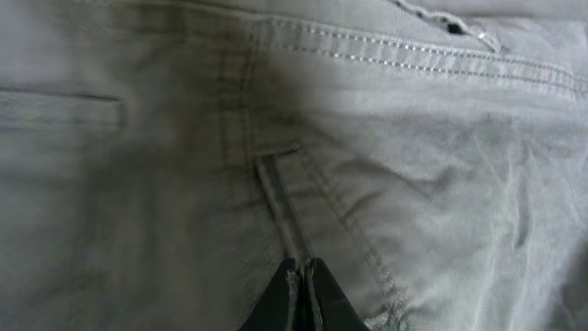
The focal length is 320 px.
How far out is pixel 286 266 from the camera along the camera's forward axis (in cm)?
8.5

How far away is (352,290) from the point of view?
15.7 cm

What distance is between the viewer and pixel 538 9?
220mm

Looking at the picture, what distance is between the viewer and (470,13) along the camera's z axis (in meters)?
0.206

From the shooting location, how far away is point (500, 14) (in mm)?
212

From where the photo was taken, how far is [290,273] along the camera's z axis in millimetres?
81

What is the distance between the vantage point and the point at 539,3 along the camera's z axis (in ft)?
0.724

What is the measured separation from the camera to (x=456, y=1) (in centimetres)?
20.0

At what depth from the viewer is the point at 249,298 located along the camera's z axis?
139mm
